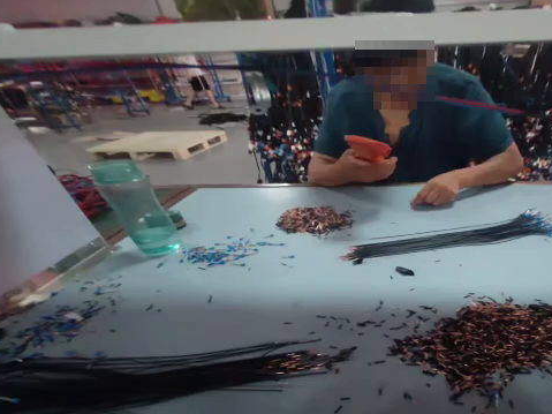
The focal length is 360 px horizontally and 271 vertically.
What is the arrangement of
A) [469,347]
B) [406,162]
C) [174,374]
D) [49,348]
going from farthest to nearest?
1. [406,162]
2. [49,348]
3. [174,374]
4. [469,347]

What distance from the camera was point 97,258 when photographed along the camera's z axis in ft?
2.287

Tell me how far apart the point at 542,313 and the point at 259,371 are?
0.333m

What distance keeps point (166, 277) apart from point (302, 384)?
0.335 m

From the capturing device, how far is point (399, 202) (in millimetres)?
763

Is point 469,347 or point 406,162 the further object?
point 406,162

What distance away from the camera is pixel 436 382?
0.285 metres

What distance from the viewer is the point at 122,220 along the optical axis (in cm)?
65.2

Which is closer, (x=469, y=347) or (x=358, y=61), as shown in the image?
(x=469, y=347)

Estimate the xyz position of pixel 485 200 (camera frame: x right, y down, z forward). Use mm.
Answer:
(440, -31, 726)

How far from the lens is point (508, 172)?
0.799 metres

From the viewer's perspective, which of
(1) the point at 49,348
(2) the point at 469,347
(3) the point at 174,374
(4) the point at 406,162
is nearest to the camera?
(2) the point at 469,347

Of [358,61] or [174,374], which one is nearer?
[174,374]

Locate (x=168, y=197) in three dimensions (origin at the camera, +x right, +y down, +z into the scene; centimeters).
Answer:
(-24.3, -2.1, 99.7)

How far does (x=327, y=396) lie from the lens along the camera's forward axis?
0.973ft

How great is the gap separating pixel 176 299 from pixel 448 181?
56.7 centimetres

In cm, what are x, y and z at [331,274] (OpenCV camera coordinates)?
(7.7, 12.5, 51.8)

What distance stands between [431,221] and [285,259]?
0.961ft

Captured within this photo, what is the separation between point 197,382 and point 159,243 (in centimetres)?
39.8

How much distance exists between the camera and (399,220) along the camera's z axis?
2.217 ft

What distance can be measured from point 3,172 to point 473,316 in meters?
0.639

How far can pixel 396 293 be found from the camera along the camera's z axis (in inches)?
17.35

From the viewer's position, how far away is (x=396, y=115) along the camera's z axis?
876 millimetres
